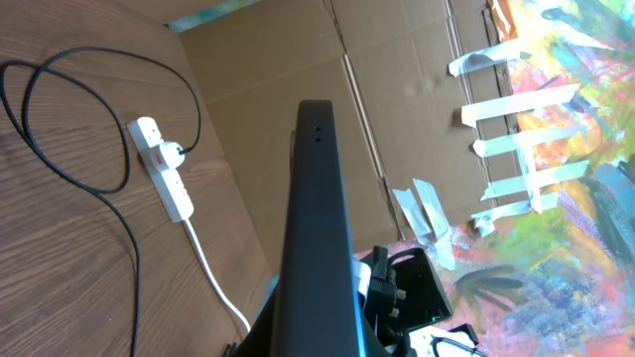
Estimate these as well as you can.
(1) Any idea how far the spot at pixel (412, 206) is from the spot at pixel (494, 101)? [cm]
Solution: around 39 cm
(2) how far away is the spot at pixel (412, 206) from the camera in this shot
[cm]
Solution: around 102 cm
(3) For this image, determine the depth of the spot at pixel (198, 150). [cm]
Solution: around 84 cm
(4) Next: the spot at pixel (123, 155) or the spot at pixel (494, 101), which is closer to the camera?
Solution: the spot at pixel (123, 155)
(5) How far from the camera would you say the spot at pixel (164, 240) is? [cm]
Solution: around 58 cm
